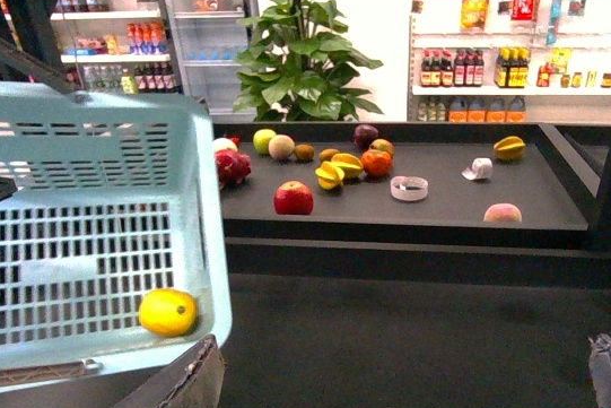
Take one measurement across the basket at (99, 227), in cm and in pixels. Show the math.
Physical span: about 28.1 cm
Edge pixels: (114, 94), (114, 372)
Apparent span = 372 - 94 = 278 px
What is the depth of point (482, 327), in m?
0.730
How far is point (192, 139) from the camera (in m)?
0.506
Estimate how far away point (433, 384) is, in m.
0.634
